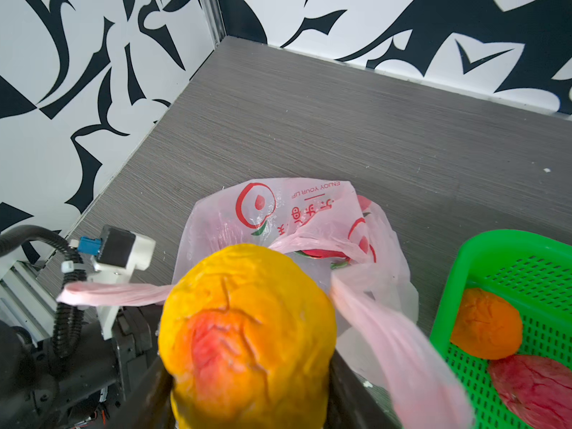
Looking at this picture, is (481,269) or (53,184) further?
(53,184)

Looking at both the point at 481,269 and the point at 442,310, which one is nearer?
the point at 442,310

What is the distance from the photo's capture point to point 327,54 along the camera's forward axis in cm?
59.8

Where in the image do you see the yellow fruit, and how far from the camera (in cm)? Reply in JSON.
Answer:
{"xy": [248, 327], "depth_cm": 7.0}

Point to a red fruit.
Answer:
(545, 390)

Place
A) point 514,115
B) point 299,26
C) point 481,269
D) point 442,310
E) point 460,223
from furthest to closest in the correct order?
point 299,26 > point 514,115 > point 460,223 > point 481,269 > point 442,310

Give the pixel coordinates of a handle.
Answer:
[113,294]

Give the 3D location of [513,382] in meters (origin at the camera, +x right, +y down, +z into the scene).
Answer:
(0.243, 0.170, 0.299)

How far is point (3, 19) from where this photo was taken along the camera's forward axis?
0.988 ft

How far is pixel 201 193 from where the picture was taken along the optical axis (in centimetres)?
46.9

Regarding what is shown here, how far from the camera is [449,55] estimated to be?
1.685ft

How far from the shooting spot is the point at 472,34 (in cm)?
47.9

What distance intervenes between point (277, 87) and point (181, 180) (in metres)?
0.299

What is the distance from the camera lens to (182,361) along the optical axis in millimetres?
68

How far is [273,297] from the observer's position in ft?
0.250

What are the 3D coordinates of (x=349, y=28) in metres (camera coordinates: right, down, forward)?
(0.131, -0.372, 0.541)

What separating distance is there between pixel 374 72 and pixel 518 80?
243 mm

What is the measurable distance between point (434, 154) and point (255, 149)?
0.327 metres

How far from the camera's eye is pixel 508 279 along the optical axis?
353 millimetres

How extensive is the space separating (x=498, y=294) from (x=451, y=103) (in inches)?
12.82
